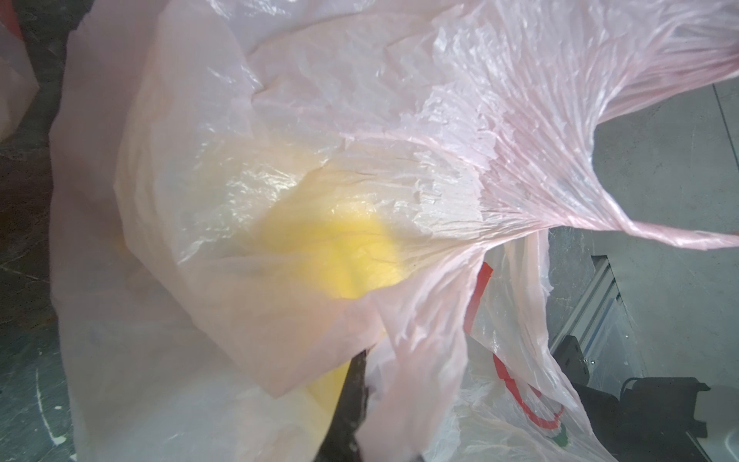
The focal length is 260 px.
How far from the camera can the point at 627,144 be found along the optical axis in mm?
434

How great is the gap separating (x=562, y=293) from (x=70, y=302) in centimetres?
54.6

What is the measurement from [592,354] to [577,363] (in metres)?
0.06

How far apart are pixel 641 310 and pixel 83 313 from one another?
0.78 m

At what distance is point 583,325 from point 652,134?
0.31m

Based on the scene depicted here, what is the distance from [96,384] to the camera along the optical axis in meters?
0.14

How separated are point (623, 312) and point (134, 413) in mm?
740

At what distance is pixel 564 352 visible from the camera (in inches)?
15.02

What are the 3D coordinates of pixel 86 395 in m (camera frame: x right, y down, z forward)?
(-0.152, 0.088, 0.138)

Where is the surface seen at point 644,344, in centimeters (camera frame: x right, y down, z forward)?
(55.3, 23.3, 51.7)

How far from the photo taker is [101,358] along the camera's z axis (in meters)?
0.14

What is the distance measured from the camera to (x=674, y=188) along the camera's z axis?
16.13 inches

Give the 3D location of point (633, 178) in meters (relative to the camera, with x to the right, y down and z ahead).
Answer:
(0.454, -0.067, 0.442)

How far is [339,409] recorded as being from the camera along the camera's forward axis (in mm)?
65

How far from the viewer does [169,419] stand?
0.501ft

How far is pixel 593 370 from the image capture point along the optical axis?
42.1 centimetres

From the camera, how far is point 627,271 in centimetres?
49.5
